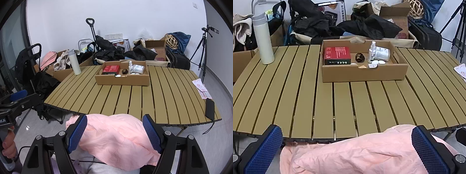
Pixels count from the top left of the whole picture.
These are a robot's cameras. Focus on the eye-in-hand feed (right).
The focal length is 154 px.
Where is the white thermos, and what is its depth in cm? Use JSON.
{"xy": [263, 39], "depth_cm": 54.3}
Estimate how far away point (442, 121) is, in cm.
41.5
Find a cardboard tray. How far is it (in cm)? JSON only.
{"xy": [362, 75], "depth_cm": 52.9}
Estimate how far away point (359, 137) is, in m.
0.304
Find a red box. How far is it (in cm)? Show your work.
Pixel: (336, 54)
Opposite edges: (323, 56), (350, 55)
Apparent span = √((350 − 323)² + (56 − 55)²) = 27 px
Real span ≈ 10.7 cm
Depth = focal length × real span ÷ apparent span = 154 × 10.7 ÷ 27 = 61.0 cm
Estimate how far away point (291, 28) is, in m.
0.838
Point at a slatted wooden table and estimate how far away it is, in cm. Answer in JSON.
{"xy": [302, 97], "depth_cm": 47.2}
